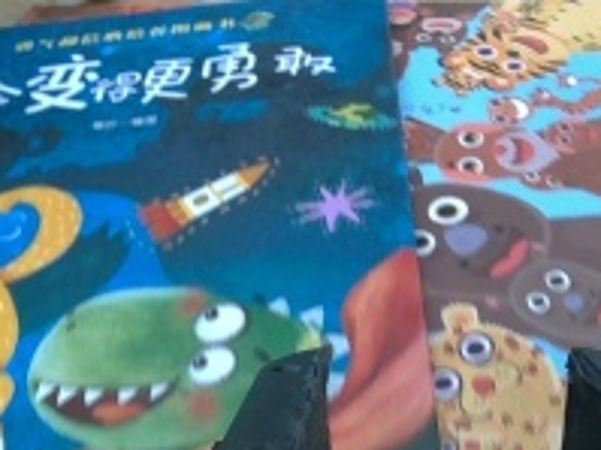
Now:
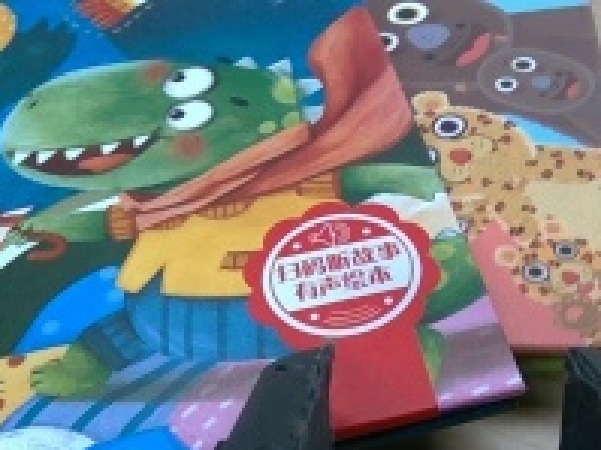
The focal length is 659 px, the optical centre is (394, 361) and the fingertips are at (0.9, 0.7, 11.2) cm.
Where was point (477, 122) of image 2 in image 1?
[504, 346]
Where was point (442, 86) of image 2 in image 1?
[473, 298]
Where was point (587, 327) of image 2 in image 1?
out of view
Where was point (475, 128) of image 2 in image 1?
[502, 353]
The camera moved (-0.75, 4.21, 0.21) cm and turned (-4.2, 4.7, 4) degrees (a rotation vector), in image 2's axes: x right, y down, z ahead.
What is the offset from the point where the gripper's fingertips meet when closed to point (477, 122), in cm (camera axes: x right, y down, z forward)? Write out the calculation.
Same point in image 1: (504, 346)
Lens distortion: small
Corrected for the turn = (504, 346) rotated by (4.2, -4.7, -4) degrees = (446, 292)
Parallax in y = 292 - 122 = 170 px
Pixels from centre = 292 - 361 = -69 px
Depth = (focal length * move down - pixels from centre * move ahead) / parallax = (659 * 4.21 - (-69) * 0.21) / 170 = (2774.39 - (-14.49)) / 170 = 2788.88 / 170 = 16.4 cm
Right of the camera = (x - centre x) * depth / focal length = (477 - 394) * 16.4 / 659 = 2.1 cm
Down from the camera = (y - centre y) * depth / focal length = (122 - 361) * 16.4 / 659 = -5.9 cm
Offset = (right, down, depth) - fingertips = (2.1, -5.9, 16.4) - (0.9, 0.7, 11.2) = (1.2, -6.6, 5.2) cm
Is that point where the fingertips would close? no
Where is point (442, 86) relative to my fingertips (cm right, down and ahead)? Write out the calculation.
Same point in image 1: (473, 298)
Lens distortion: small
Corrected for the turn = (473, 298) rotated by (4.2, -4.7, -4) degrees = (413, 246)
Parallax in y = 246 - 86 = 160 px
Pixels from centre = 246 - 361 = -115 px
Depth = (focal length * move down - pixels from centre * move ahead) / parallax = (659 * 4.21 - (-115) * 0.21) / 160 = (2774.39 - (-24.15)) / 160 = 2798.54 / 160 = 17.5 cm
Right of the camera = (x - centre x) * depth / focal length = (442 - 394) * 17.5 / 659 = 1.3 cm
Down from the camera = (y - centre y) * depth / focal length = (86 - 361) * 17.5 / 659 = -7.3 cm
Offset = (right, down, depth) - fingertips = (1.3, -7.3, 17.5) - (0.9, 0.7, 11.2) = (0.4, -8.0, 6.3) cm
Is that point where the fingertips would close? no
